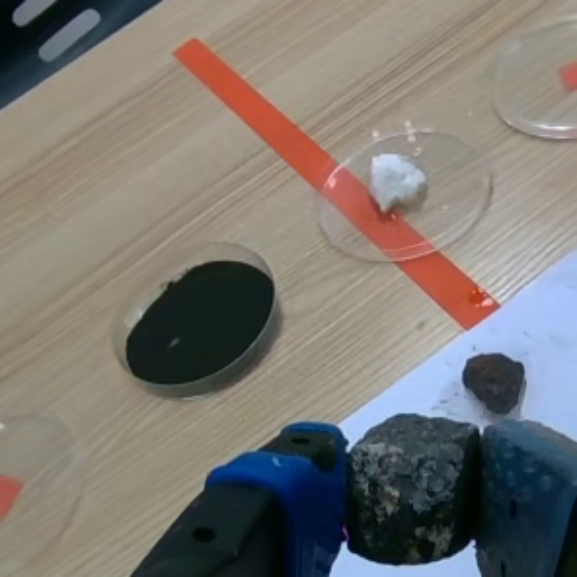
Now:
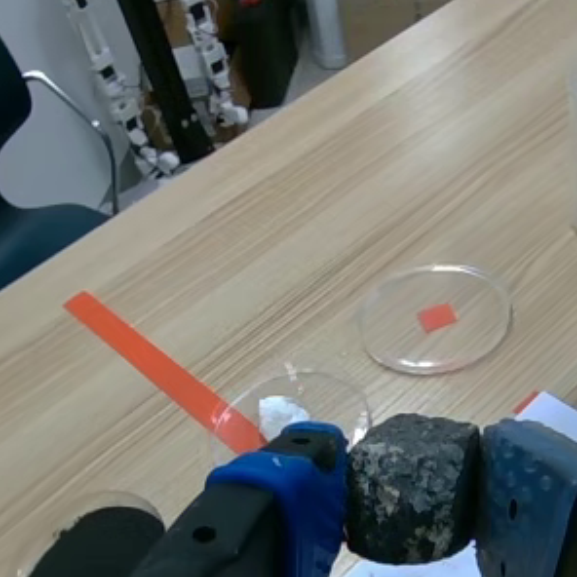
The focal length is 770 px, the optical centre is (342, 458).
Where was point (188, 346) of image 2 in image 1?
[301, 99]
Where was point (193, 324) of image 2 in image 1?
[309, 76]
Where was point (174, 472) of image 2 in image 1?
[278, 231]
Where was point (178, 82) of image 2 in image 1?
out of view
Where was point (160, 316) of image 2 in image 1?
[274, 67]
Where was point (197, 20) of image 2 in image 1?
out of view
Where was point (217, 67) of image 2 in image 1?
out of view
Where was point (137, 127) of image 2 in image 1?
out of view
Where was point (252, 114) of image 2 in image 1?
out of view
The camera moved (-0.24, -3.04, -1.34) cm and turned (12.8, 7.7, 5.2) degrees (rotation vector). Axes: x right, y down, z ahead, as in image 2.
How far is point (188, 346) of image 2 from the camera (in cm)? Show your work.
In image 1: (301, 99)
Lens distortion: small
Without the rotation = (301, 99) rotated by (-12.8, -7.7, -5.2) degrees = (179, 296)
Shift in y = 296 - 346 = -50 px
Pixels from centre = 296 - 458 = -162 px
Depth = (focal length * move down - pixels from centre * move ahead) / shift = (770 * (-3.04) - (-162) * (-1.34)) / (-50) = (-2340.8 - 217.08) / (-50) = -2557.88 / (-50) = 51.2 cm
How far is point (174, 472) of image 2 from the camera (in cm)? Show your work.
In image 1: (278, 231)
Lens distortion: small
Without the rotation = (278, 231) rotated by (-12.8, -7.7, -5.2) degrees = (164, 418)
Shift in y = 418 - 472 = -54 px
Pixels from centre = 418 - 458 = -40 px
Depth = (focal length * move down - pixels from centre * move ahead) / shift = (770 * (-3.04) - (-40) * (-1.34)) / (-54) = (-2340.8 - 53.6) / (-54) = -2394.4 / (-54) = 44.3 cm
